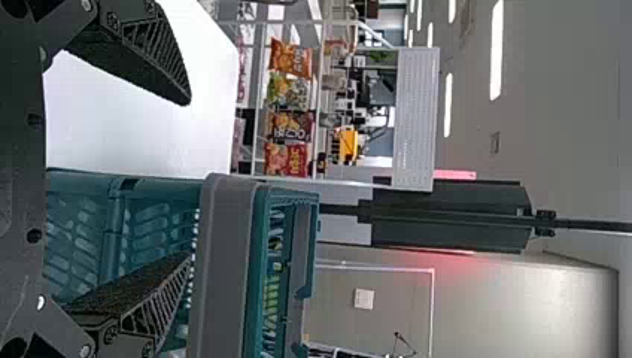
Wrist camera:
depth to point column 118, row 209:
1 ft
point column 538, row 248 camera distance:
9 ft
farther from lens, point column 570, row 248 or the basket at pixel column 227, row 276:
point column 570, row 248
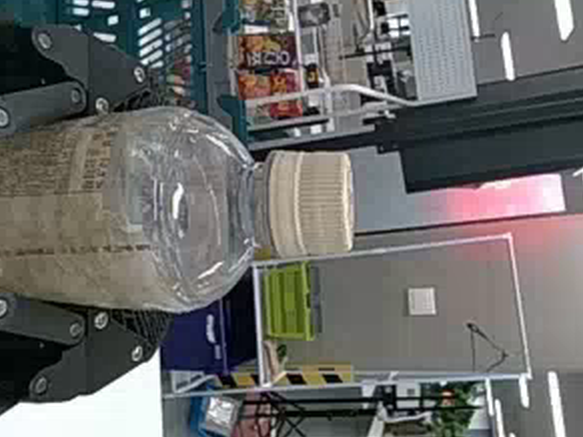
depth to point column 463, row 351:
6 ft
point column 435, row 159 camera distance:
5 ft
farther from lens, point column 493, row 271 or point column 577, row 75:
point column 493, row 271
